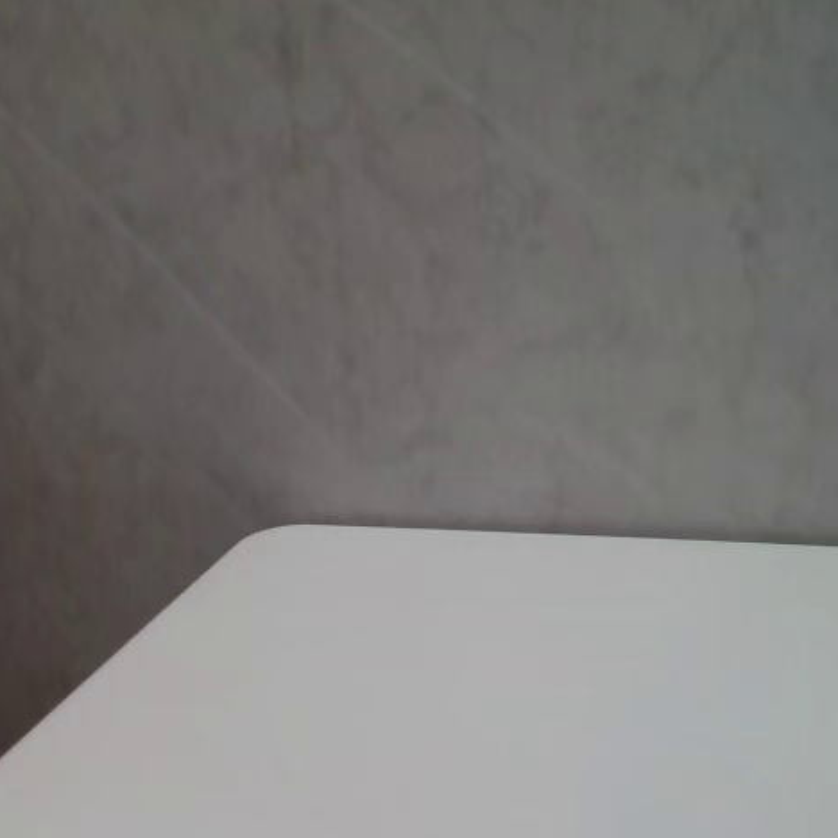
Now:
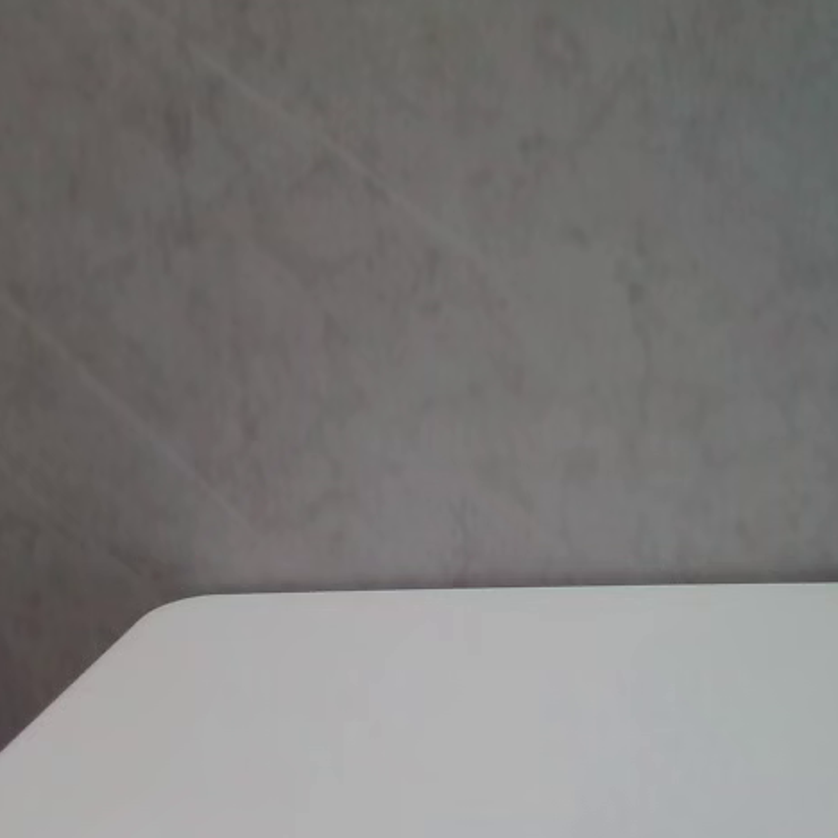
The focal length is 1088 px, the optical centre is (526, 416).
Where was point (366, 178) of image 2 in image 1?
[476, 111]
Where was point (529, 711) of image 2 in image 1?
[615, 661]
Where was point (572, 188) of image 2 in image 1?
[688, 129]
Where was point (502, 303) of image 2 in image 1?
[607, 246]
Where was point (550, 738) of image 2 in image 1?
[637, 690]
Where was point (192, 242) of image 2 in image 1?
[299, 171]
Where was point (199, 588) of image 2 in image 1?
[292, 517]
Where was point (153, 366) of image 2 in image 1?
[256, 294]
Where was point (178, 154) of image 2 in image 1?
[289, 81]
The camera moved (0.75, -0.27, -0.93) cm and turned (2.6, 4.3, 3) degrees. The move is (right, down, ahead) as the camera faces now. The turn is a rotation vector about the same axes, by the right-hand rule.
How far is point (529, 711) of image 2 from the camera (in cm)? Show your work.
Same point in image 1: (615, 661)
Lens distortion: small
With the camera's turn undone = (615, 661) rotated by (-2.6, -4.3, -3) degrees = (548, 709)
Shift in x = 548 - 529 = 19 px
Pixels from centre = 548 - 526 = 22 px
Depth = (focal length × move right - pixels from centre × move ahead) / shift = (1088 × 0.75 - 22 × (-0.93)) / 19 = (816 - (-20.46)) / 19 = 836.46 / 19 = 44.0 cm
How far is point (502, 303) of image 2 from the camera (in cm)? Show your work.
Same point in image 1: (607, 246)
Lens distortion: small
With the camera's turn undone = (607, 246) rotated by (-2.6, -4.3, -3) degrees = (517, 295)
Shift in x = 517 - 502 = 15 px
Pixels from centre = 517 - 526 = -9 px
Depth = (focal length × move right - pixels from centre × move ahead) / shift = (1088 × 0.75 - (-9) × (-0.93)) / 15 = (816 - 8.37) / 15 = 807.63 / 15 = 53.8 cm
